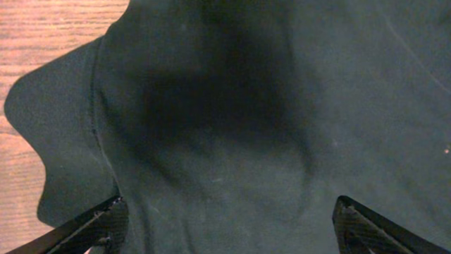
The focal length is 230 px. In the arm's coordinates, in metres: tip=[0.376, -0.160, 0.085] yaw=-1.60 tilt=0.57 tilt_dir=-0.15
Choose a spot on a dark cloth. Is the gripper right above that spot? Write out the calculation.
Dark cloth: at (242, 109)
Where the gripper would land: (216, 181)
Offset right in the picture ≈ 0.019 m
Offset up in the picture ≈ 0.059 m
Picture right, in the arm's axes = (cos(yaw), sin(yaw)) = (cos(-1.60), sin(-1.60)) = (-0.029, -1.000)
Picture up, in the arm's axes = (-sin(yaw), cos(yaw)) = (1.000, -0.029)
Move = offset right × picture right + offset up × picture up = 0.019 × (-0.029, -1.000) + 0.059 × (1.000, -0.029) = (0.058, -0.021) m
Goal = tip + move = (0.376, -0.160) + (0.058, -0.021) = (0.434, -0.181) m
Length of the move = √(0.058² + (-0.021)²) = 0.062 m
Lined up (within 0.02 m)? 0.062 ≥ 0.02, so no
